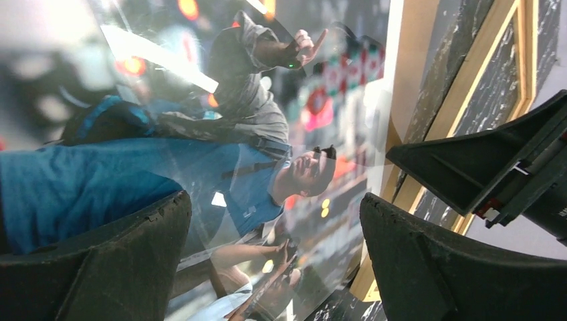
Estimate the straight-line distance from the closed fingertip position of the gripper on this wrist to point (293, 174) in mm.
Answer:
53

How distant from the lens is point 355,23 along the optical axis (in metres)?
0.191

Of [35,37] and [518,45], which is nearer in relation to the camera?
[35,37]

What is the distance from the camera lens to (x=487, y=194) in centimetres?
21.3

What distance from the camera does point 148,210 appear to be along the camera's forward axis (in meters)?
0.113

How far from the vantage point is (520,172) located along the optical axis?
203 mm

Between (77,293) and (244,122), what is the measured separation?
0.363ft

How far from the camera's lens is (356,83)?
21.1cm

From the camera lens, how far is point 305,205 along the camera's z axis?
0.221m

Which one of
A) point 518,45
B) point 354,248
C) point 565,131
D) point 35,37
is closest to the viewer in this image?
point 35,37

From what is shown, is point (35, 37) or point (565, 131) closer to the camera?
point (35, 37)

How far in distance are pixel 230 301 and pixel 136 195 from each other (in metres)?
0.111

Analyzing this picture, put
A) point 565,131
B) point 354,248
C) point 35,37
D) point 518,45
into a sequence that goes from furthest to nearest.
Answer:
point 518,45
point 354,248
point 565,131
point 35,37

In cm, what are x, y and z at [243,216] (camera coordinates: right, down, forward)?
(-2.2, 3.3, 18.3)

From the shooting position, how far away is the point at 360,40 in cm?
19.9

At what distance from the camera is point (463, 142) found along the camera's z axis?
219mm

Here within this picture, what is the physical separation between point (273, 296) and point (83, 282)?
18.8cm

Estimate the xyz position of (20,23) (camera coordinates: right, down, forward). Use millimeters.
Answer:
(-82, -45, 91)

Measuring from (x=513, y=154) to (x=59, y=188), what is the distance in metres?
0.266

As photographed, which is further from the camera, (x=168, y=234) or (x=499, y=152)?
(x=499, y=152)

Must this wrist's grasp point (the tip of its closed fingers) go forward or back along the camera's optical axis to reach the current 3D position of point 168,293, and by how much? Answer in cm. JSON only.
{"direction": "back", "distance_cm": 2.7}

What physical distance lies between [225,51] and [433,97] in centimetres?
26.1

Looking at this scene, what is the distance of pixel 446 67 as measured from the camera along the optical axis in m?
0.310

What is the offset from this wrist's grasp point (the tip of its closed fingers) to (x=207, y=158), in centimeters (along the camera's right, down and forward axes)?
(-3.5, -2.0, 0.3)

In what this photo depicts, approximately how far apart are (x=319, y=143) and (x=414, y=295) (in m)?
0.130

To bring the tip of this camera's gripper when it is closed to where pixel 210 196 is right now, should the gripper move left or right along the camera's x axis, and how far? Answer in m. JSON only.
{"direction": "left", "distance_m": 0.035}

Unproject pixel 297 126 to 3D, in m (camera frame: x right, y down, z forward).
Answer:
(0.013, -0.024, 0.187)
